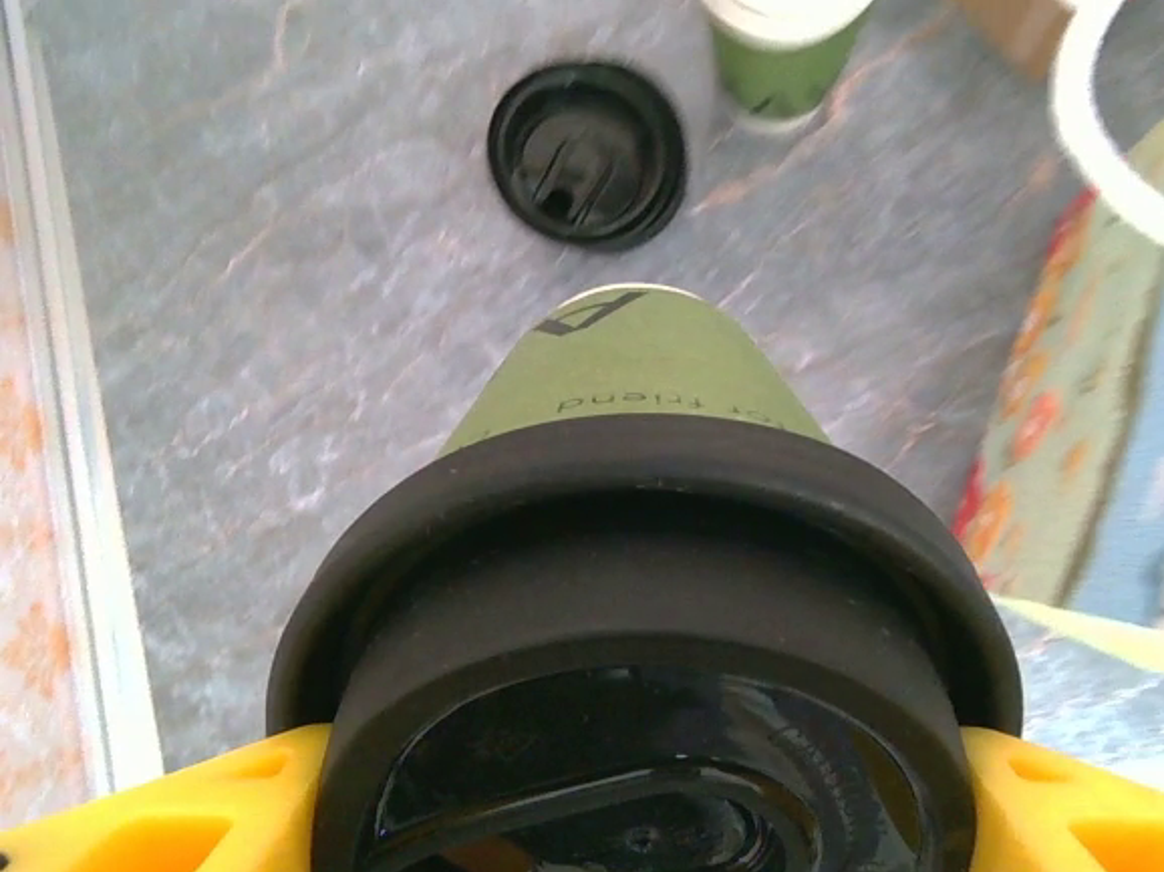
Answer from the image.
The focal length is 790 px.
- From the takeout coffee at (641, 498), how far is the loose black lid at (587, 154) in mm? Roughly is fine. Answer in JSON.
- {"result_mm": 355}
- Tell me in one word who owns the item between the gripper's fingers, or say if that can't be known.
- Unknown
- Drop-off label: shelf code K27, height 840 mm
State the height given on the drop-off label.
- The height on the label is 840 mm.
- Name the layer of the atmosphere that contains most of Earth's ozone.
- The stratosphere
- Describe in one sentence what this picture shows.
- A gripper with yellow fingers is around a black-lidded green paper cup, with a loose black lid and another green cup on a grey marbled surface.
- Hey, how wide's the loose black lid at (587, 154) in mm? Roughly is fine. Answer in JSON.
- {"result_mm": 95}
